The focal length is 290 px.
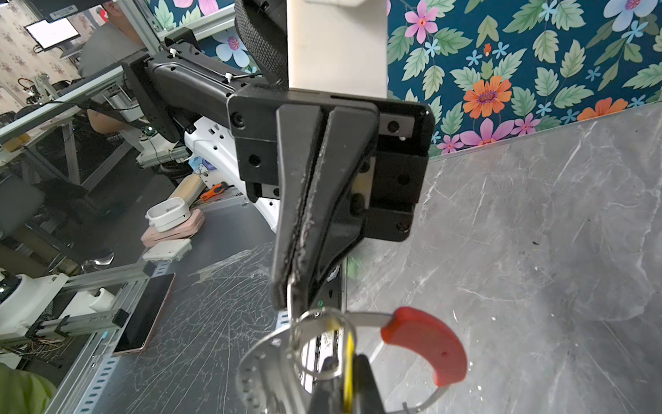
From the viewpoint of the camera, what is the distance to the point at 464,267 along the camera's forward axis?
1.553ft

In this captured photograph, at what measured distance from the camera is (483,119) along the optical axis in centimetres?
68.2

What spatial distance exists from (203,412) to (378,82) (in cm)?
52.6

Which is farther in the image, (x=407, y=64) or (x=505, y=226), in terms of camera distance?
(x=407, y=64)

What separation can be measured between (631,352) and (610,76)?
0.561 meters

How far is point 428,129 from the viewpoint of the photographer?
14.3 centimetres

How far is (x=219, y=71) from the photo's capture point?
317 millimetres

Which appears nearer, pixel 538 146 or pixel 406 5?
pixel 406 5

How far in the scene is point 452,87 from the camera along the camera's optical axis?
2.107ft

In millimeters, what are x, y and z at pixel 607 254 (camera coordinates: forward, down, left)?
(406, 65, -404)

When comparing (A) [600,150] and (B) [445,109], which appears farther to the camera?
(B) [445,109]

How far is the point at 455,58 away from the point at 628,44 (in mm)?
338

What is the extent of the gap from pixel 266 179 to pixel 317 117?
55 mm

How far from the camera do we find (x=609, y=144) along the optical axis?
0.532 m

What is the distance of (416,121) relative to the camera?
0.475 ft

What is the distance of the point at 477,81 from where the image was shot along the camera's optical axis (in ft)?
2.061

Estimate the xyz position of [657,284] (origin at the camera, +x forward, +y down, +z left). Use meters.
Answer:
(0.361, 0.096, -0.428)
